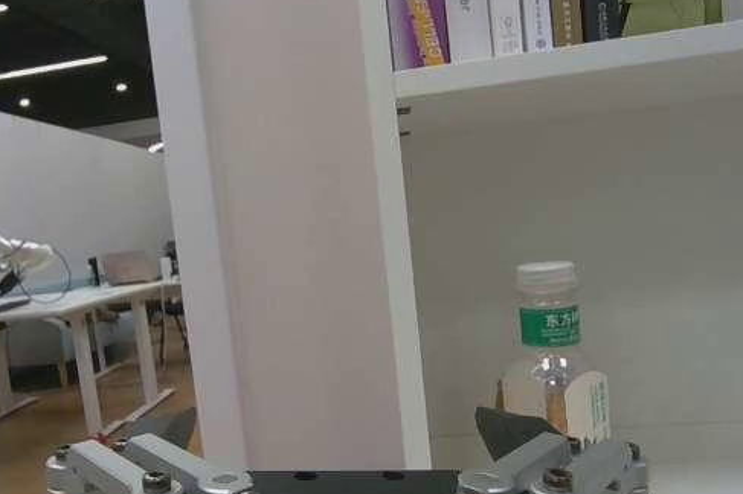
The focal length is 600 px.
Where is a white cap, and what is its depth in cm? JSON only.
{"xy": [553, 276], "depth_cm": 41.7}
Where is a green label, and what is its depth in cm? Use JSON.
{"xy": [545, 327], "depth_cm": 41.9}
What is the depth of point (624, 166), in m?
0.599
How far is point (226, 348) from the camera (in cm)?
69.7
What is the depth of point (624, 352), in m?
0.621
